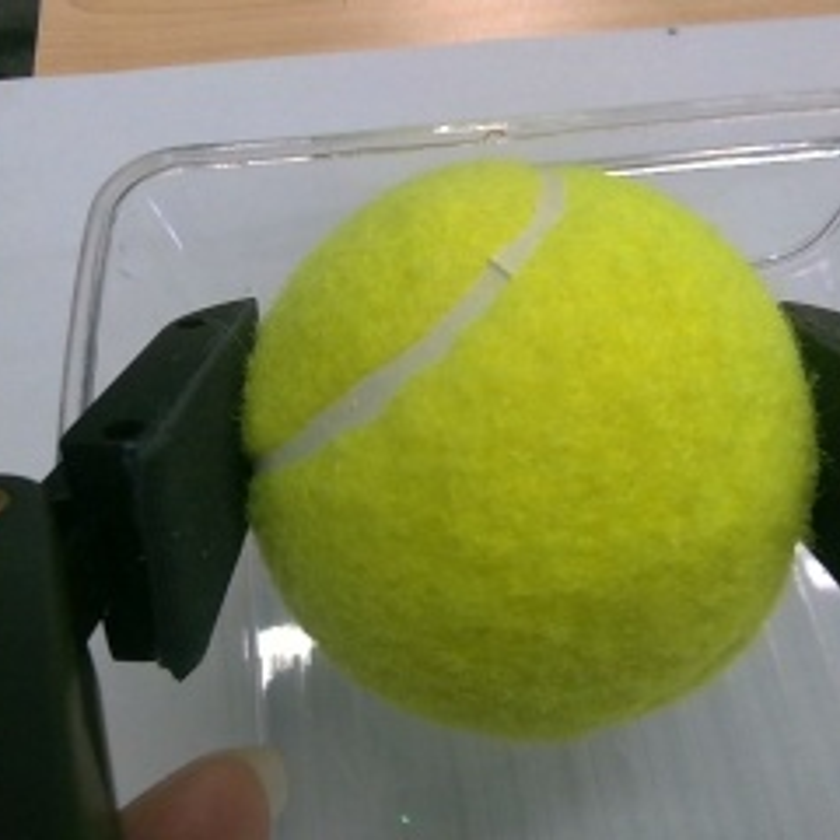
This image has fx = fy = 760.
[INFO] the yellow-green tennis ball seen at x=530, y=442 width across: 6.5 centimetres.
